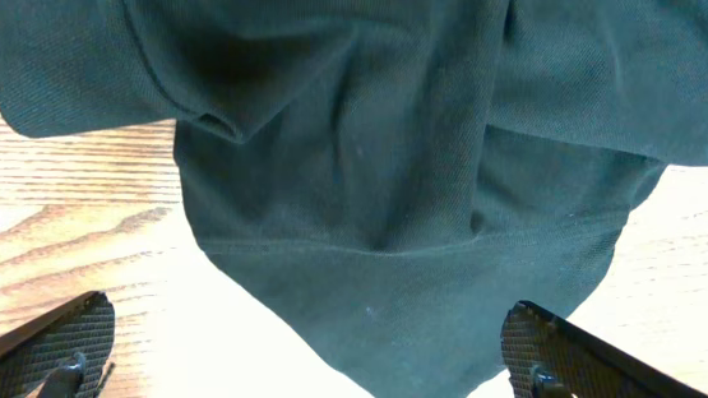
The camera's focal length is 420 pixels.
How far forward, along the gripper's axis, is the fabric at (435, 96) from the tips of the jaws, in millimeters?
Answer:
70 mm
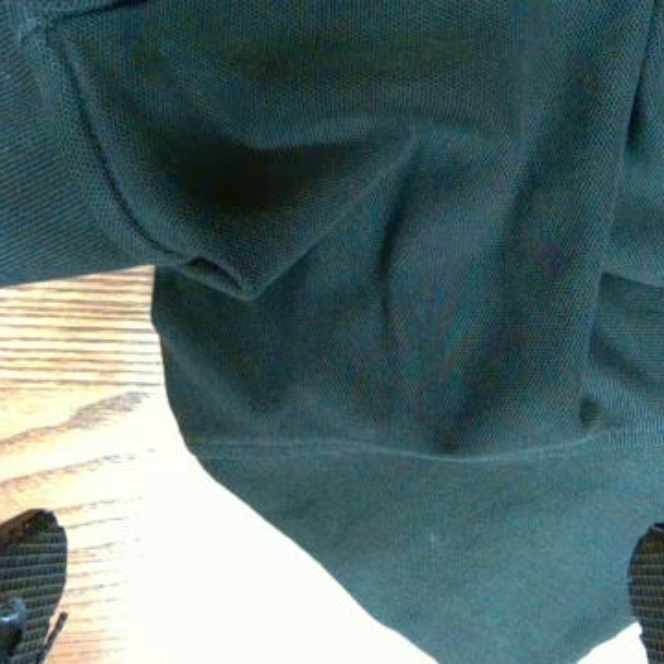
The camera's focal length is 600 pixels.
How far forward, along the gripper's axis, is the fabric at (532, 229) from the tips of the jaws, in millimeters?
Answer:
70 mm
